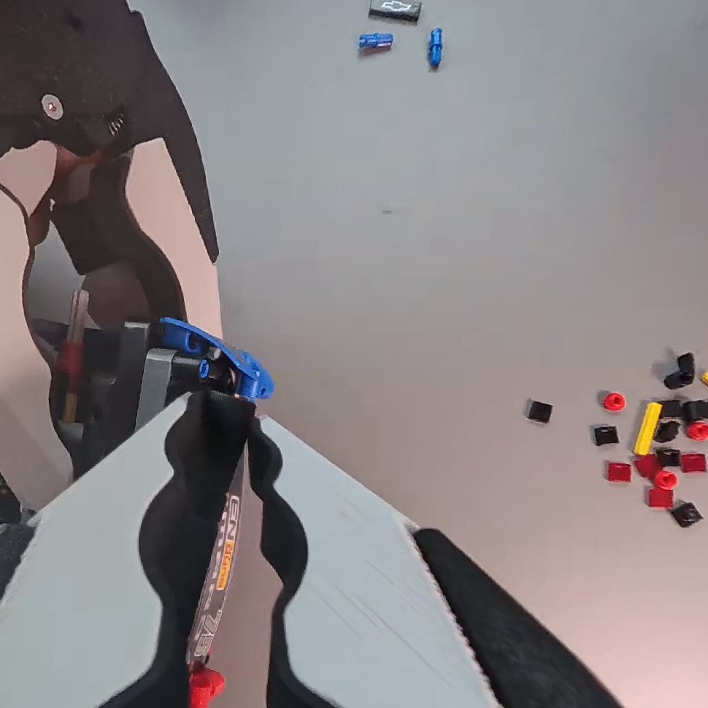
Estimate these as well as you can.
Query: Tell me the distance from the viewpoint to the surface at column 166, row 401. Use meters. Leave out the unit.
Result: 0.148
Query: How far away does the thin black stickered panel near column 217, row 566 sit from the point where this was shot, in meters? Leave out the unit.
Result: 0.149
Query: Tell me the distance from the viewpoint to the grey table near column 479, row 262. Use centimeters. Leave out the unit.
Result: 29.9
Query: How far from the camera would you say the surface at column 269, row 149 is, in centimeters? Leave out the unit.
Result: 30.3
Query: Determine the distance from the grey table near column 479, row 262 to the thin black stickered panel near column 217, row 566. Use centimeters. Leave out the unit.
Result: 19.8
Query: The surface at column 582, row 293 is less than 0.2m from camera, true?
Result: no
